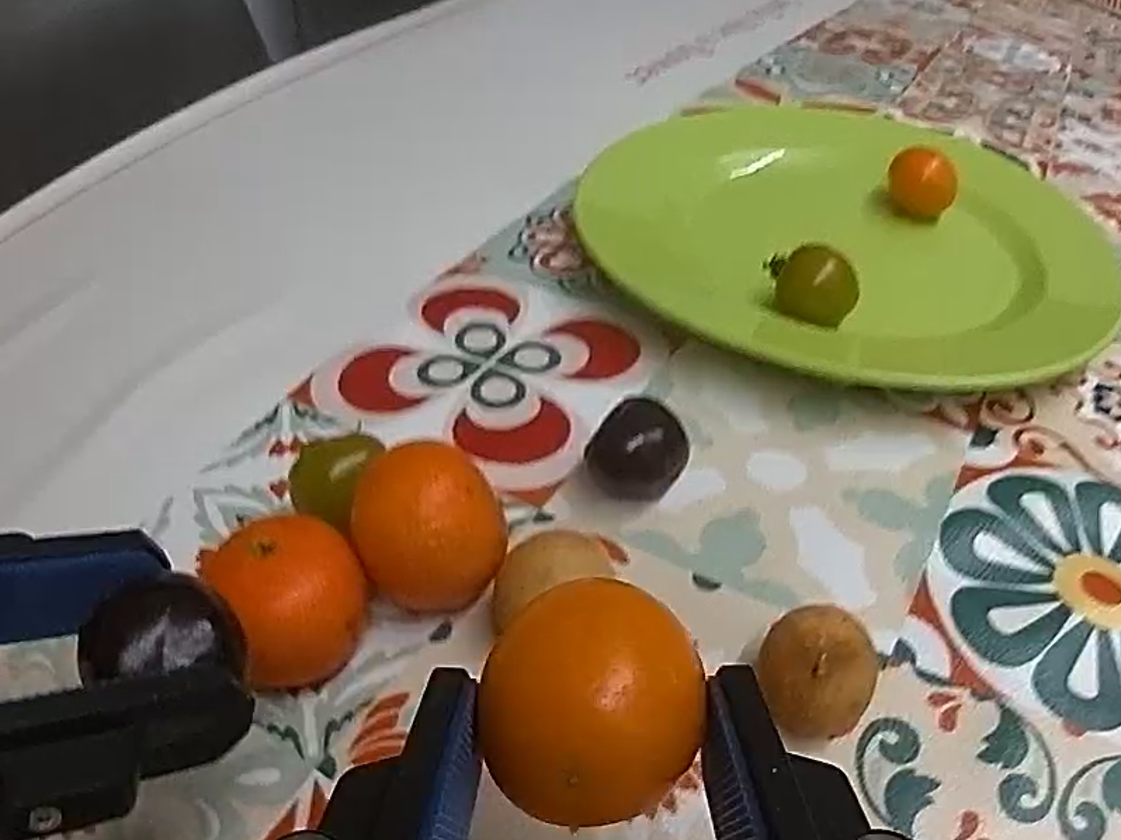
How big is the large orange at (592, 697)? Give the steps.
Actual size: about 3.4 cm
Endpoints: (592, 578), (592, 826)
Size in pixels = 826 - 578 = 248 px
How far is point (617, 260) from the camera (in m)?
0.285
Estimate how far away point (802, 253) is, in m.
0.274
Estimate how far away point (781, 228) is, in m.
0.335
